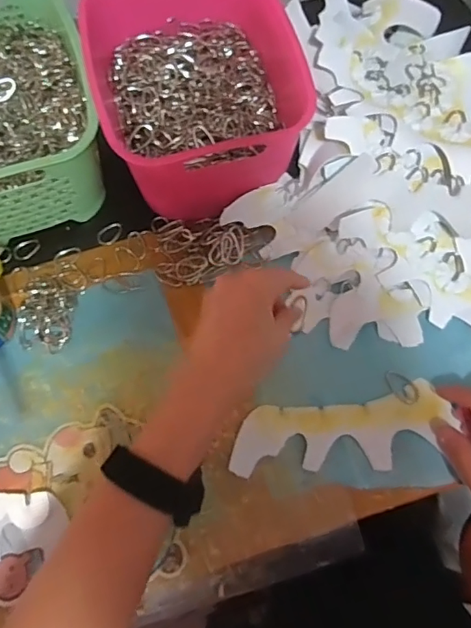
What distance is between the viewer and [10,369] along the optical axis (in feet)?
1.60

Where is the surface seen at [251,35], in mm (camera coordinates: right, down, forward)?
(18, -313, 563)

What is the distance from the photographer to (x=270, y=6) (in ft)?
1.66

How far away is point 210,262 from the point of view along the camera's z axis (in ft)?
1.68

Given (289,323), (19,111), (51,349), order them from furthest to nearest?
(19,111) → (51,349) → (289,323)

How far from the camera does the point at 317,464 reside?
1.485 feet

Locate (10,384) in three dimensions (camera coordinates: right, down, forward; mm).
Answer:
(-212, 65, 482)

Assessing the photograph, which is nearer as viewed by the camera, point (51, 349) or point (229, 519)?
point (229, 519)

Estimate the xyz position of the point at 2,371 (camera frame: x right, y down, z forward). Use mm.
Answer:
(-221, 54, 486)

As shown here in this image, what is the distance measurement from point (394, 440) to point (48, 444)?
0.30 m

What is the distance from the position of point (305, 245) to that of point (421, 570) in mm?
384

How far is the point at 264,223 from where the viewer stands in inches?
20.10

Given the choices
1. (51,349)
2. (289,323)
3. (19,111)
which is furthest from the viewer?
(19,111)

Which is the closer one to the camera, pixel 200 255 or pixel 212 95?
pixel 200 255

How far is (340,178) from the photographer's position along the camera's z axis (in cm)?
51.6

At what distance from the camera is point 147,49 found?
0.57 metres

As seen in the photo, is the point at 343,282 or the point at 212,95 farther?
the point at 212,95

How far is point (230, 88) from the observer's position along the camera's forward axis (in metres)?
0.56

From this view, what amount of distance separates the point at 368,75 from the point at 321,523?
0.45m

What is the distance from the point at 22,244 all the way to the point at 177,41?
0.977 ft

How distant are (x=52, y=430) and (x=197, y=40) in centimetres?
45.7

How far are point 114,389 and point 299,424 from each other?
0.17m

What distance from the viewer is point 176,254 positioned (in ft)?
1.72
